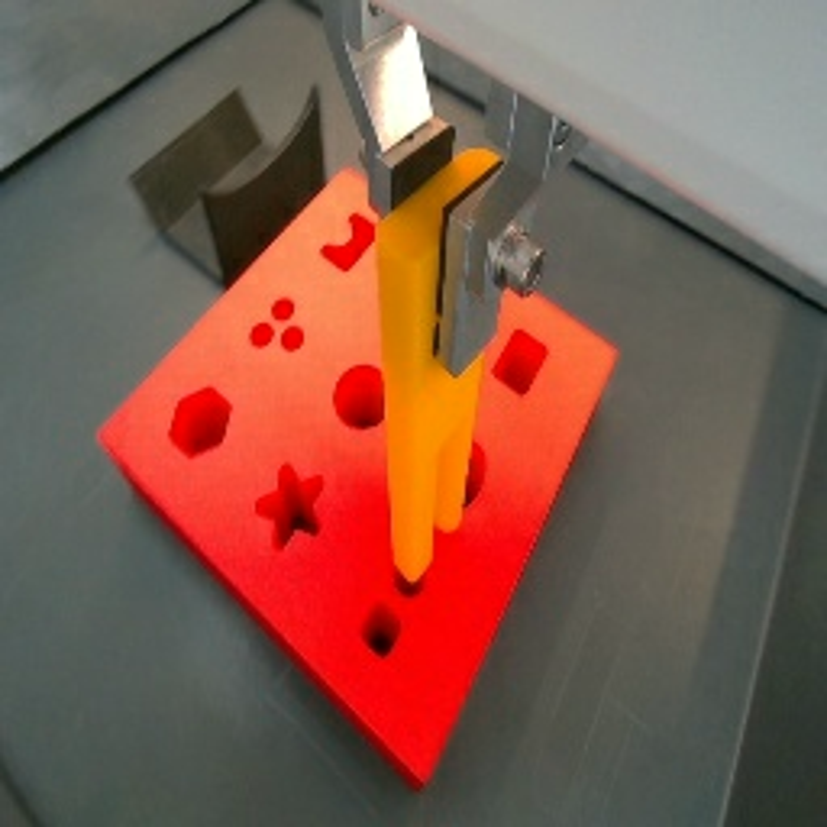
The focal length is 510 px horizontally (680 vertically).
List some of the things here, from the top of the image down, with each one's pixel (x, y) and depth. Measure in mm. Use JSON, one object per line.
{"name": "curved gray metal bracket", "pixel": [218, 192], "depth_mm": 352}
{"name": "red shape sorting board", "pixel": [260, 437], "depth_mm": 295}

